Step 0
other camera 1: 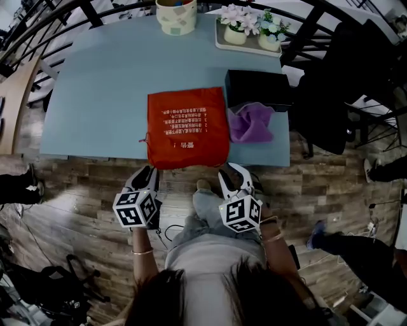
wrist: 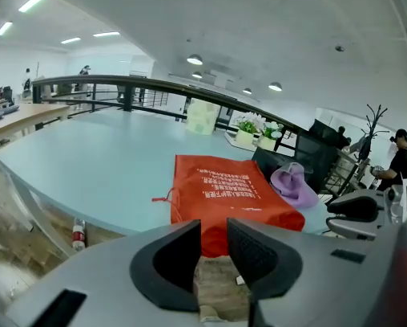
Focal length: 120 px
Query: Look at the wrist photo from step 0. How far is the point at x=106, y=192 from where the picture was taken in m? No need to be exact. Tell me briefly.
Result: The point at x=106, y=192 sits 0.19 m from the camera.
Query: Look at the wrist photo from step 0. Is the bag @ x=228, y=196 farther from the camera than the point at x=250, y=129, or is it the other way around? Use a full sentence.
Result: For the bag @ x=228, y=196 versus the point at x=250, y=129, the deeper object is the point at x=250, y=129.
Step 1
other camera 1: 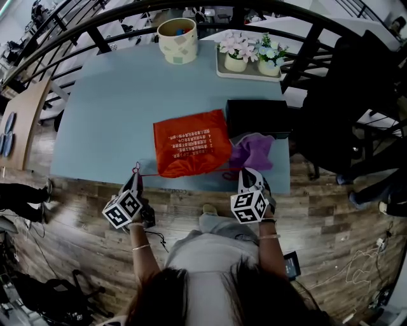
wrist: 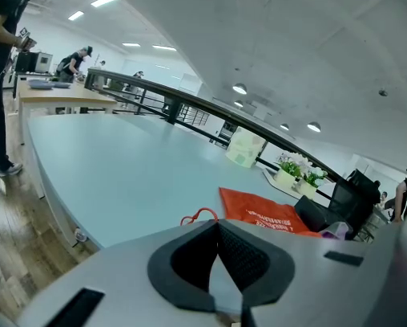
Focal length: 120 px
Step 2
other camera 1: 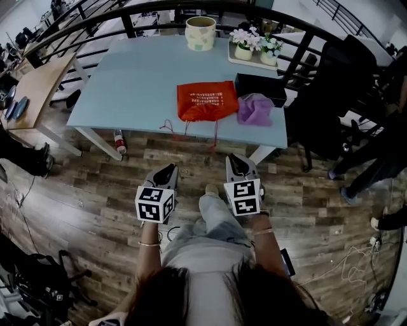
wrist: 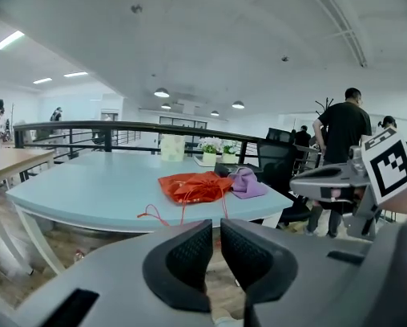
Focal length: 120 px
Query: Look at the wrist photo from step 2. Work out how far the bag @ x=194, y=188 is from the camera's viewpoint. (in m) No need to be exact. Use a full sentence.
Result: The z-distance from the camera to the bag @ x=194, y=188 is 0.34 m.
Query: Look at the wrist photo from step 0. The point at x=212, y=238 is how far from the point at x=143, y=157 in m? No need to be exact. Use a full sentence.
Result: Between the point at x=143, y=157 and the point at x=212, y=238, the distance is 0.27 m.
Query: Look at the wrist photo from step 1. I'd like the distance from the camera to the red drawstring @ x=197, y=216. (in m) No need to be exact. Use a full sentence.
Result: From where the picture was taken, the red drawstring @ x=197, y=216 is about 0.20 m away.
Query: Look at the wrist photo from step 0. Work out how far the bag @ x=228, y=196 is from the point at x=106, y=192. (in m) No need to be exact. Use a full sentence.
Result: The distance from the bag @ x=228, y=196 to the point at x=106, y=192 is 0.23 m.
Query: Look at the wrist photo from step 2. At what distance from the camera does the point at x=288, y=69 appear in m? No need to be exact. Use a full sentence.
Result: In camera coordinates, the point at x=288, y=69 has a depth of 2.42 m.
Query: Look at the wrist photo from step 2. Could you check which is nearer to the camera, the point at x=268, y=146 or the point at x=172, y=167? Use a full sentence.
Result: Of the point at x=268, y=146 and the point at x=172, y=167, nearest the camera position is the point at x=172, y=167.
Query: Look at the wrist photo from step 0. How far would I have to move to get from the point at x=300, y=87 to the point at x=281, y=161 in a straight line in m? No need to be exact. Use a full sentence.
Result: A straight line from the point at x=300, y=87 to the point at x=281, y=161 would be 4.95 m long.
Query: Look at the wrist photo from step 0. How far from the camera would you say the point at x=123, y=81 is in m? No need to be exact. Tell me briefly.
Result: The point at x=123, y=81 is at a depth of 0.73 m.
